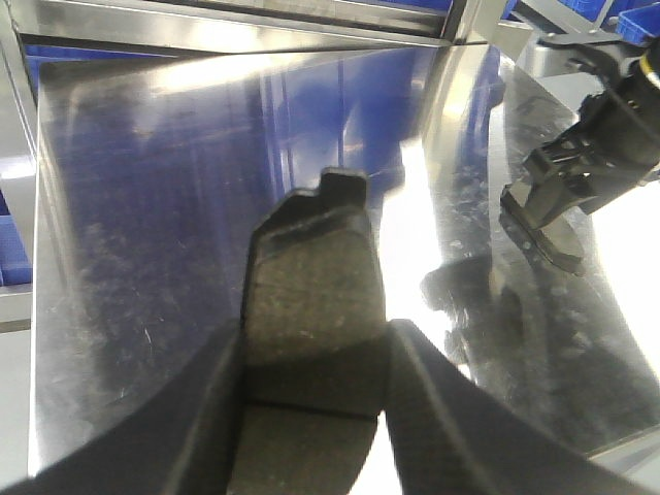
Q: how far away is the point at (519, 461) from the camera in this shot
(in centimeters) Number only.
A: 6.5
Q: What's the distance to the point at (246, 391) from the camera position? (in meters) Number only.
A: 0.110
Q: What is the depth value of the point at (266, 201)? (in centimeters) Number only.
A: 45.4
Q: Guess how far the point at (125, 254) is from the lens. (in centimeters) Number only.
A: 39.1
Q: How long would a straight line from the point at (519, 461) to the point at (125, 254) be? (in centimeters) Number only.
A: 36.9
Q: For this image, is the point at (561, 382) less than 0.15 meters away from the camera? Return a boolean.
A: false
